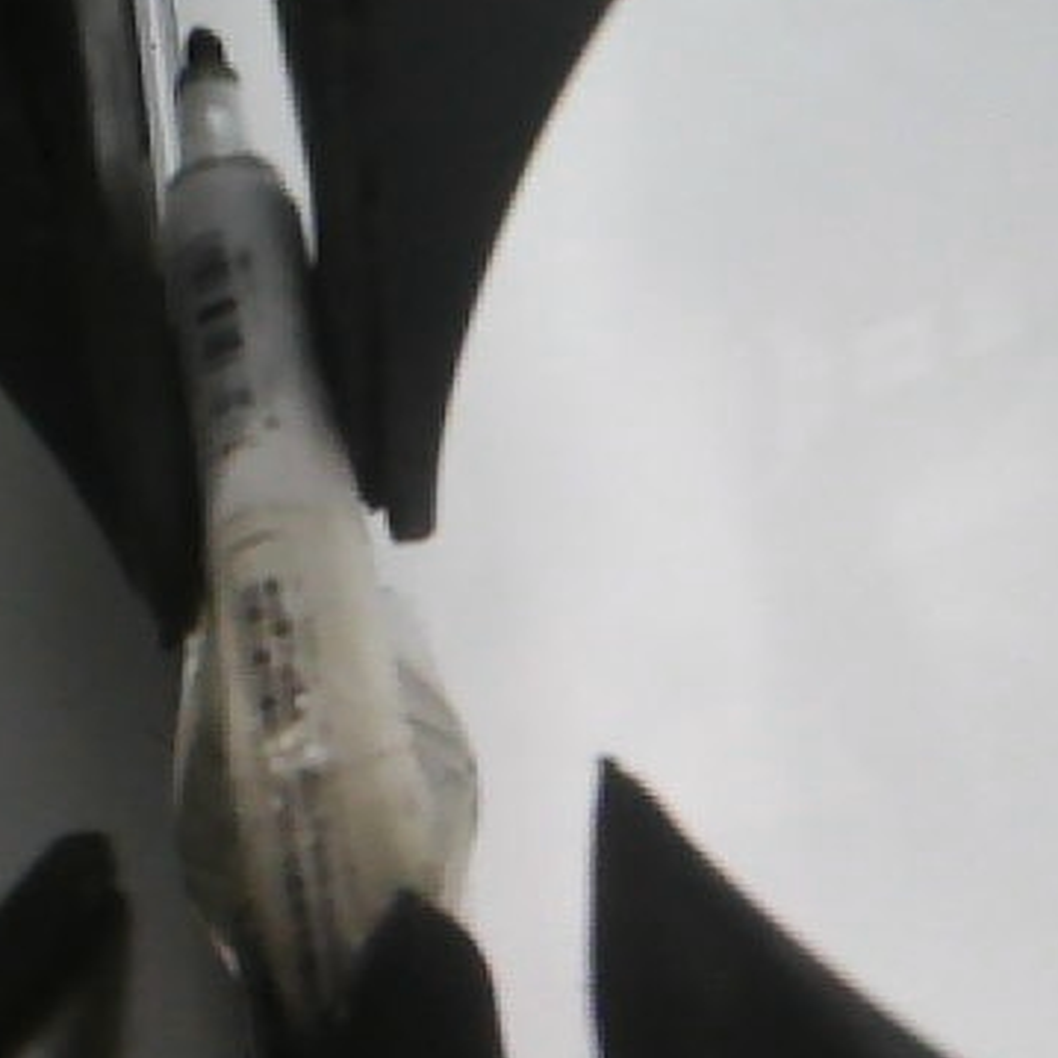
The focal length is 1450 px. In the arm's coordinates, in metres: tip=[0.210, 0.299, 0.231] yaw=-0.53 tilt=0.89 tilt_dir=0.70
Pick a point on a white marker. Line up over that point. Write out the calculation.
White marker: at (328, 761)
Where the gripper would land: (379, 933)
Error right in the image: about -0.005 m
Error up in the image: about 0.013 m
Image right, in the arm's axes = (cos(yaw), sin(yaw)) = (cos(-0.53), sin(-0.53)) = (0.863, -0.506)
Image up, in the arm's axes = (-sin(yaw), cos(yaw)) = (0.506, 0.863)
Move = error right * image right + error up * image up = -0.005 * (0.863, -0.506) + 0.013 * (0.506, 0.863) = (0.002, 0.014) m
Goal = tip + move = (0.210, 0.299) + (0.002, 0.014) = (0.212, 0.313) m
Distance to move = sqrt(0.002^2 + 0.014^2) = 0.014 m
Lined up before the move (within 0.02 m)? 0.014 < 0.02, so yes
